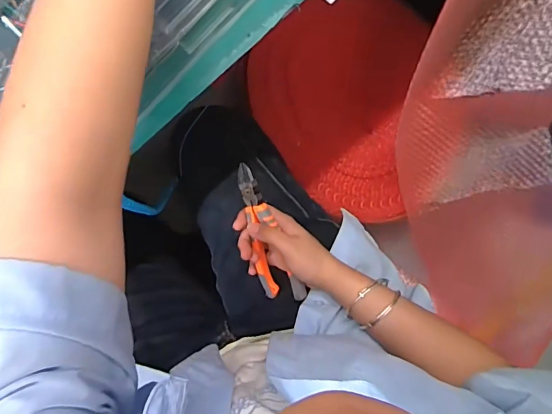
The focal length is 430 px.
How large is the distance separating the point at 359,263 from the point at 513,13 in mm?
360

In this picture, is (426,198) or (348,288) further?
(426,198)

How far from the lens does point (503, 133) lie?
69.2 cm

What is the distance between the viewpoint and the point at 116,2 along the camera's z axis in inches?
9.21

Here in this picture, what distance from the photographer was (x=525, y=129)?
68.6 cm

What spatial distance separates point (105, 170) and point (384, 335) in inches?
12.51

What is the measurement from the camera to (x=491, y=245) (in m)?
0.85

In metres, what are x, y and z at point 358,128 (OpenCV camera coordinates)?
(0.159, -0.149, 0.820)

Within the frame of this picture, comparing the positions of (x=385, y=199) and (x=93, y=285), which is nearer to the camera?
(x=93, y=285)

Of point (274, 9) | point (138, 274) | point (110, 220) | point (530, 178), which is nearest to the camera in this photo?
point (110, 220)

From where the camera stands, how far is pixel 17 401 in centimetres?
18.1

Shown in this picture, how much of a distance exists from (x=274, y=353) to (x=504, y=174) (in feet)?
1.89

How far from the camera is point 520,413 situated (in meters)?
0.27

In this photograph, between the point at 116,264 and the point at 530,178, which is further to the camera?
the point at 530,178

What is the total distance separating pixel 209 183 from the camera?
0.57 metres

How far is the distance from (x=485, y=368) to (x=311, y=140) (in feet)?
1.78

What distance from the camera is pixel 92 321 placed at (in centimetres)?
21.4

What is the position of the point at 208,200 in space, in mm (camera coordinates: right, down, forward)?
(-85, -9, 543)

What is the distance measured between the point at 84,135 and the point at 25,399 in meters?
0.12

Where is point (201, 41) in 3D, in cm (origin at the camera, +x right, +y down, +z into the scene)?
(-6.0, -13.4, 34.7)

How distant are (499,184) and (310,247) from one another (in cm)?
45.8

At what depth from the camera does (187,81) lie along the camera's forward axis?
13.97 inches

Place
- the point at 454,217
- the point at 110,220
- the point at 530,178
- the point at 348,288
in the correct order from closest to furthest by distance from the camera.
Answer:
the point at 110,220 < the point at 348,288 < the point at 530,178 < the point at 454,217
